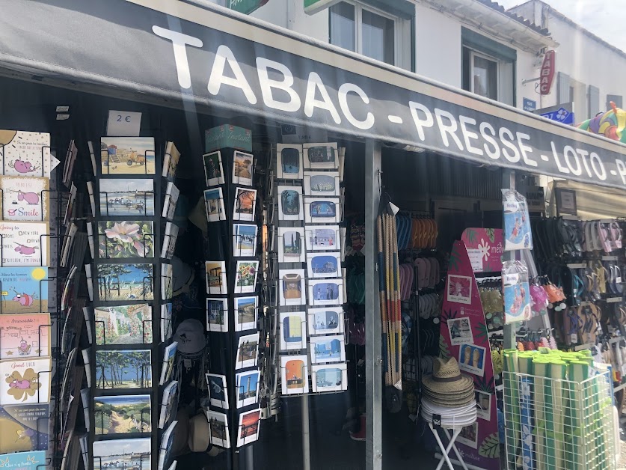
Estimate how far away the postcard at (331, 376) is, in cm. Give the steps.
Edge pixels: (311, 377), (347, 377)
Real span ≈ 22.2 cm
Apparent span = 347 - 311 = 36 px
Focal length ≈ 450 px
Depth = focal length × real span / apparent span = 450 × 22.2 / 36 = 277.5 cm
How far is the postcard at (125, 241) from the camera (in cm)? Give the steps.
Edge pixels: (97, 239), (153, 239)
Real span ≈ 29.3 cm
Apparent span = 153 - 97 = 56 px
Depth = focal length × real span / apparent span = 450 × 29.3 / 56 = 235.4 cm
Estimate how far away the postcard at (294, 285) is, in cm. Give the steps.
Edge pixels: (292, 269), (292, 305)
Real span ≈ 22.7 cm
Apparent span = 305 - 269 = 36 px
Depth = focal length × real span / apparent span = 450 × 22.7 / 36 = 283.8 cm
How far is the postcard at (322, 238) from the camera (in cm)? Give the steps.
Edge pixels: (305, 238), (339, 238)
Real span ≈ 21.8 cm
Apparent span = 339 - 305 = 34 px
Depth = focal length × real span / apparent span = 450 × 21.8 / 34 = 288.5 cm
